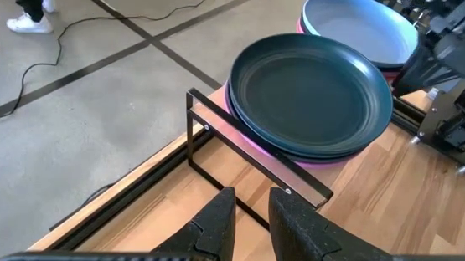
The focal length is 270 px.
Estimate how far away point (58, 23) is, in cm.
204.1
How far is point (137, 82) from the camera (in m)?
1.793
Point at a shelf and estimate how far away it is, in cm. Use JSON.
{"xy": [255, 152], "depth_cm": 32.8}
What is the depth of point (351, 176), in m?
0.517
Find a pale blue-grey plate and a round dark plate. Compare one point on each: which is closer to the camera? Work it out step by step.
Pale blue-grey plate: at (359, 29), depth ≈ 46.0 cm
Round dark plate: at (308, 93), depth ≈ 34.9 cm
Compare the depths: 34.9 < 46.0
Closer to the camera: round dark plate
